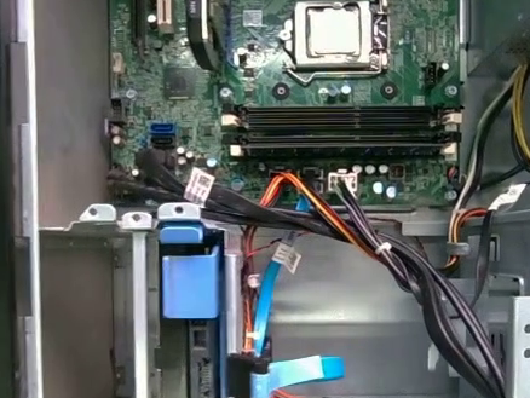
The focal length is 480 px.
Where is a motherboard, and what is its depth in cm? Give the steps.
Position in the image: (318, 74)
Endpoints: (111, 89), (460, 89)
Apparent size = 460 − 111 = 349 px
Real size ≈ 24.4 cm
Depth = focal length × real size / apparent size = 480 × 24.4 / 349 = 33.6 cm
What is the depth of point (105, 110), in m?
0.329
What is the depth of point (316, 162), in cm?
33.1
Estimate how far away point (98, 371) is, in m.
0.311
